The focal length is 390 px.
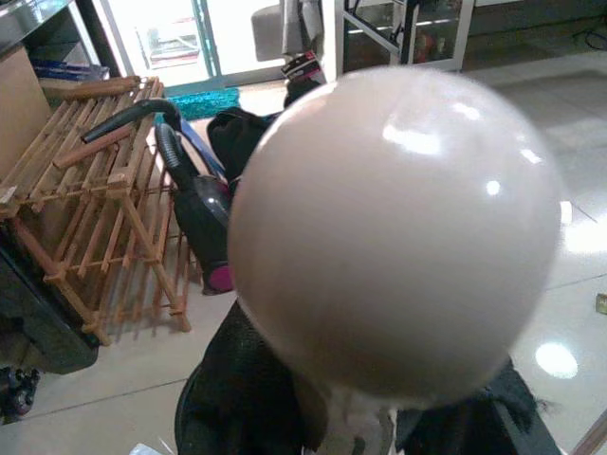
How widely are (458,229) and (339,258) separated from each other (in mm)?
14

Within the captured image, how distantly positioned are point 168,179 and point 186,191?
0.396 ft

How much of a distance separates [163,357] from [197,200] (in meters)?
0.373

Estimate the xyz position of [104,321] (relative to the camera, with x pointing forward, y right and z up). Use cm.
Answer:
(96.1, -50.9, -23.2)

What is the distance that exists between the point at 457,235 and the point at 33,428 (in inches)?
40.83

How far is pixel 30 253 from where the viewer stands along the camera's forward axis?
72.0 centimetres

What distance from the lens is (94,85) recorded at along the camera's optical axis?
3.274ft

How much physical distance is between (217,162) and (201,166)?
0.057 m

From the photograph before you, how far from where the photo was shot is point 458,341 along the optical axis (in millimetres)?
50

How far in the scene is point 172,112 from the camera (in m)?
0.962

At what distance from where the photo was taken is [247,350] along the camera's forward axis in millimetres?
62

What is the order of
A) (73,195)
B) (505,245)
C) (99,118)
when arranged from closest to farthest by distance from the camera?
(505,245)
(73,195)
(99,118)

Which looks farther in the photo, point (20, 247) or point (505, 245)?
point (20, 247)

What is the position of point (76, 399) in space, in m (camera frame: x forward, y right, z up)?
(0.834, -0.504, -0.369)

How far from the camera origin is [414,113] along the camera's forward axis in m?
0.050

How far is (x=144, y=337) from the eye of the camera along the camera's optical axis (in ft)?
3.090

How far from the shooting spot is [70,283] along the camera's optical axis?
2.752 feet

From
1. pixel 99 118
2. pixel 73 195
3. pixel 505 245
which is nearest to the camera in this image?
pixel 505 245

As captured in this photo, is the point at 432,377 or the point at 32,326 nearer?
the point at 432,377

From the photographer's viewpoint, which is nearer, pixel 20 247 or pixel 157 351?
pixel 20 247

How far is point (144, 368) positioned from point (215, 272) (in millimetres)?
268

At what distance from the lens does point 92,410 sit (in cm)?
81.3

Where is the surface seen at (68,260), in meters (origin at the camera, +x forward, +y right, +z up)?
(0.794, -0.496, -0.064)
